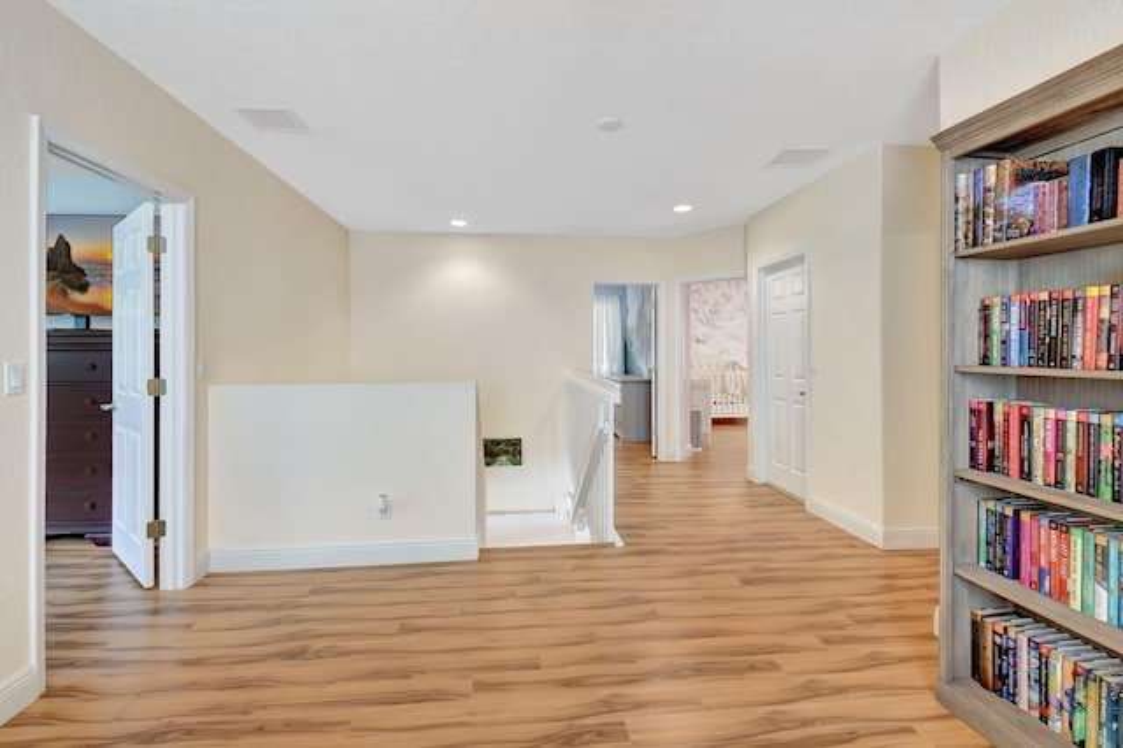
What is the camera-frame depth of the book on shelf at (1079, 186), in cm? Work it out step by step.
Edge pixels: (1079, 155), (1079, 226)
Actual size across the view ≈ 20.1 cm
Apparent size = 226 − 155 = 71 px
Focal length ≈ 560 px
Distance = focal length × actual size ÷ apparent size = 560 × 20.1 ÷ 71 = 158.5 cm
